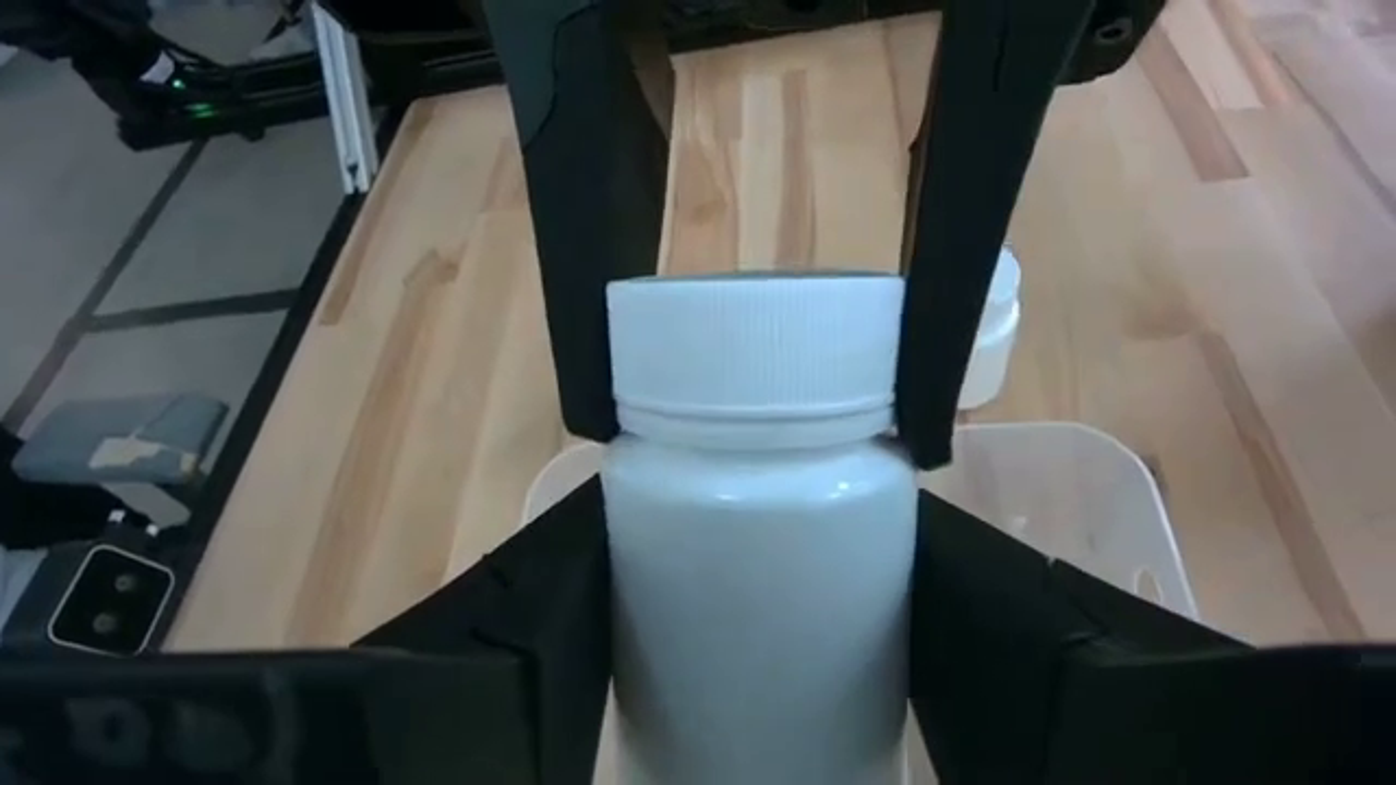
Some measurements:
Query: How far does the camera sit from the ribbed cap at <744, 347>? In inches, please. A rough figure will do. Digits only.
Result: 3
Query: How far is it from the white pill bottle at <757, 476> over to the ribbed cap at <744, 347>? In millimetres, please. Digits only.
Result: 13
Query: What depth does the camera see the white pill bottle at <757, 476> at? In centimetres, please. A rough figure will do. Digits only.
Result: 7
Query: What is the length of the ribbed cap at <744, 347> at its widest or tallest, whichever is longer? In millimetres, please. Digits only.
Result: 31
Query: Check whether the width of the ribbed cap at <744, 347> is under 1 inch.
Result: yes
